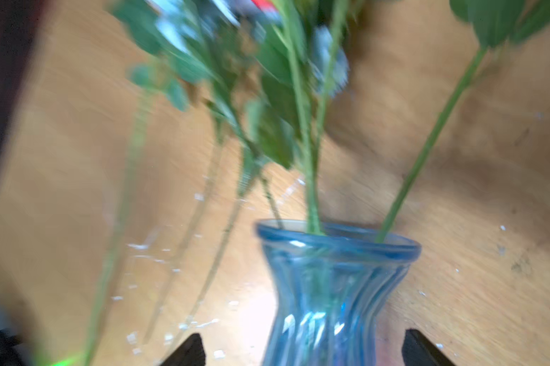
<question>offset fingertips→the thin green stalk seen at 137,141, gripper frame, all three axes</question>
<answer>18.7 centimeters to the left, then 3.2 centimeters up, then 21.2 centimeters forward</answer>
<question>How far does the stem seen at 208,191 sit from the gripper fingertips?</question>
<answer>18.5 centimeters</answer>
